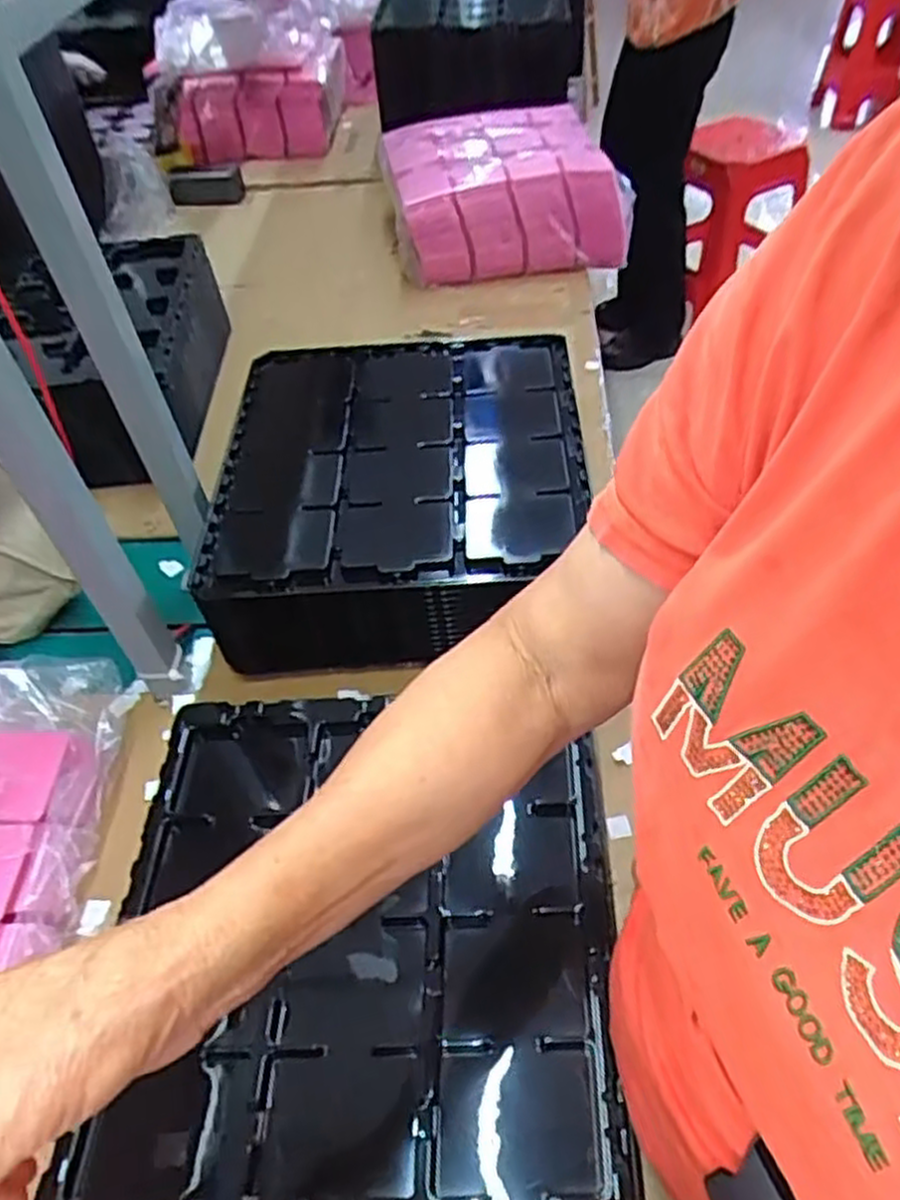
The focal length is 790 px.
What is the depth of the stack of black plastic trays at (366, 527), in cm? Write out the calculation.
Edges: (213, 499), (591, 499)
Physical span ≈ 36.8 cm
Span in pixels = 591 − 213 = 378 px
Distance = focal length × physical span ÷ span in pixels = 790 × 36.8 ÷ 378 = 76.9 cm
